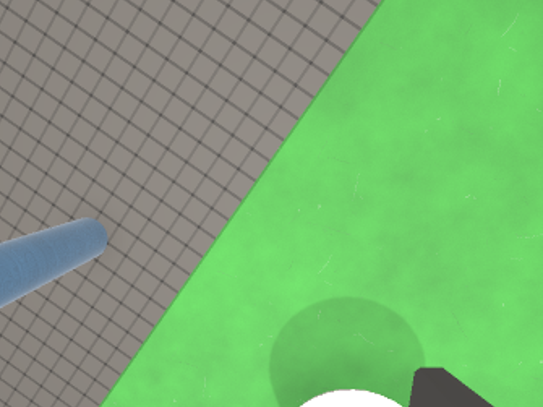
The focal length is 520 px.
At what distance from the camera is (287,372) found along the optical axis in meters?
0.404

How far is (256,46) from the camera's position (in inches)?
41.65

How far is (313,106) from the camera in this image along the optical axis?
0.387m

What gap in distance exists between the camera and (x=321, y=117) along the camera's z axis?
15.26 inches

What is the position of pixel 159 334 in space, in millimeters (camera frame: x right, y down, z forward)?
(-90, 105, 404)

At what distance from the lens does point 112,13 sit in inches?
41.62

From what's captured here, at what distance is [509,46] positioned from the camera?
382 mm

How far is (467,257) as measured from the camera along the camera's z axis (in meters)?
0.394

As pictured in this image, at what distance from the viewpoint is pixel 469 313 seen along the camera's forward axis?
39.7cm

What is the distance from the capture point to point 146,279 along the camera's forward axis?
110.1 centimetres
